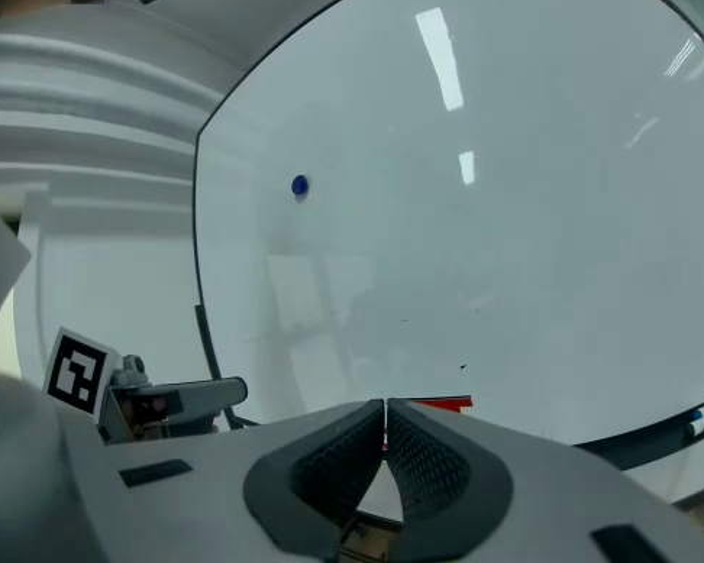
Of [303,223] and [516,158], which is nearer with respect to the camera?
[516,158]

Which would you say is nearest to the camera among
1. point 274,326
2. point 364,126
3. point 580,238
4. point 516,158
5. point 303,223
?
point 580,238

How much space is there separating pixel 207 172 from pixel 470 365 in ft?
2.435

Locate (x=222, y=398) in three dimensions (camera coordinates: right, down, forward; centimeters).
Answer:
(-12.6, 10.8, 18.3)

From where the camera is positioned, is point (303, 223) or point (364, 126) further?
point (303, 223)

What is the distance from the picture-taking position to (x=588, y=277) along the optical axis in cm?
13.4

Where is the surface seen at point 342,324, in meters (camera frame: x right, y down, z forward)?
(-0.013, 0.058, 0.290)

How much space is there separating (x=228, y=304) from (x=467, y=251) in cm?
48.3

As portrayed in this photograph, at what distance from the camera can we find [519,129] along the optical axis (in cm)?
16.1

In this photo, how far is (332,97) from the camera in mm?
292

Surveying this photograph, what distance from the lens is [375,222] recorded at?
257mm

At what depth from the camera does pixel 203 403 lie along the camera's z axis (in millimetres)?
169

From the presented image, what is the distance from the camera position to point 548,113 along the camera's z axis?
141 millimetres

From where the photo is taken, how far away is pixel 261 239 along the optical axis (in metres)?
0.385

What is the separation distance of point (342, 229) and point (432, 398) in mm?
237

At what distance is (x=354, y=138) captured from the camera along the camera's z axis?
0.889 ft

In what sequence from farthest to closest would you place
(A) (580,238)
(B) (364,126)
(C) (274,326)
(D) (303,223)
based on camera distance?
1. (C) (274,326)
2. (D) (303,223)
3. (B) (364,126)
4. (A) (580,238)

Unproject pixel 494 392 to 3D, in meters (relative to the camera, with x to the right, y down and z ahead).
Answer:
(0.147, 0.119, 0.185)

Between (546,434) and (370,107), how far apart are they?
18.07 inches

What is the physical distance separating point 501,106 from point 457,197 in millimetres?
120

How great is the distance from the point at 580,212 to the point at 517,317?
0.398 ft

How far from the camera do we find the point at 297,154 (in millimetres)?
331
